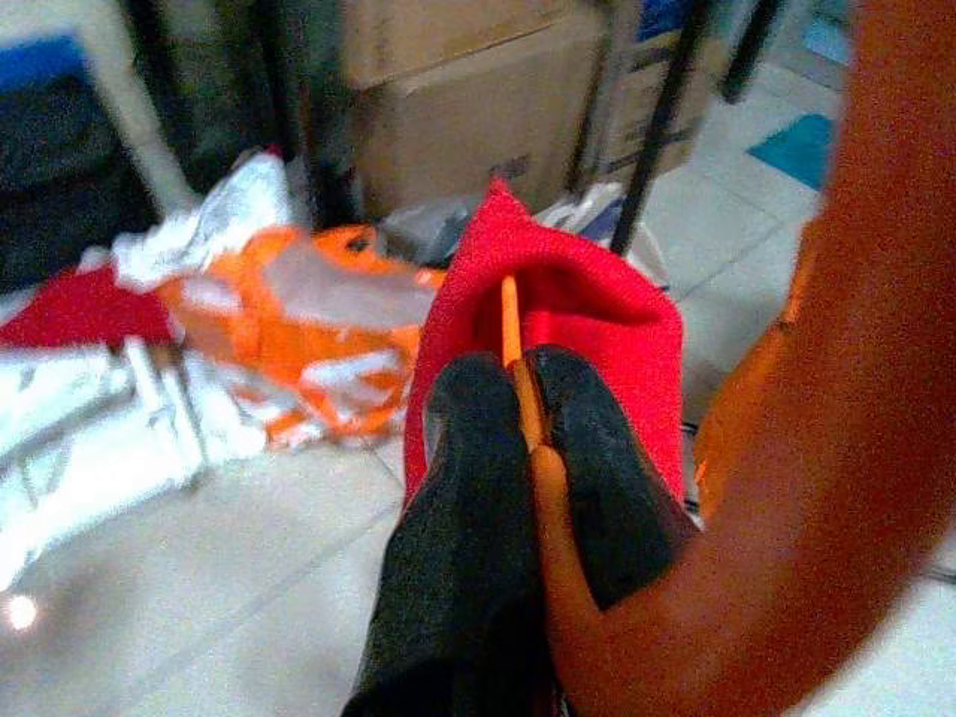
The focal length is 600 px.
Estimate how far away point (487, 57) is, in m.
0.92
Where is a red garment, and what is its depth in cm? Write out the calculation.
Pixel: (586, 302)
Edges: (421, 342), (679, 338)
Size in the image = sqrt((679 - 421)**2 + (342 - 338)**2) = 258 px
Physical size ~ 5.6 cm
Distance from the camera = focal length * physical size / size in the image = 600 * 5.6 / 258 = 13.0 cm
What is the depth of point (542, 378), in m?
0.08
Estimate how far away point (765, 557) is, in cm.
5.4
